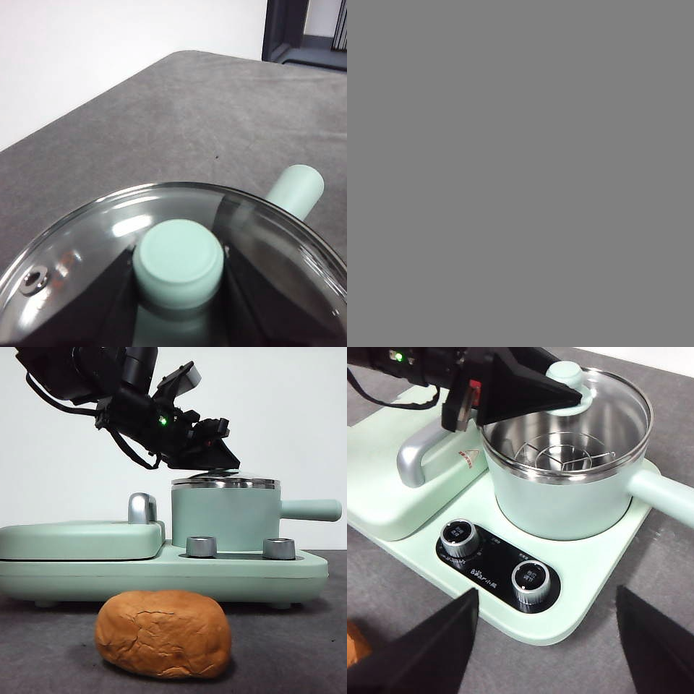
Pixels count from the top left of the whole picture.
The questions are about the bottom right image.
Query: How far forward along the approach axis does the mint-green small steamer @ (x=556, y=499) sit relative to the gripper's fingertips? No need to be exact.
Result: 16 cm
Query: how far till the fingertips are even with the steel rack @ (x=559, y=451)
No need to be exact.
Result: 26 cm
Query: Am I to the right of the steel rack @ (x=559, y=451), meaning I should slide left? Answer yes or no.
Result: no
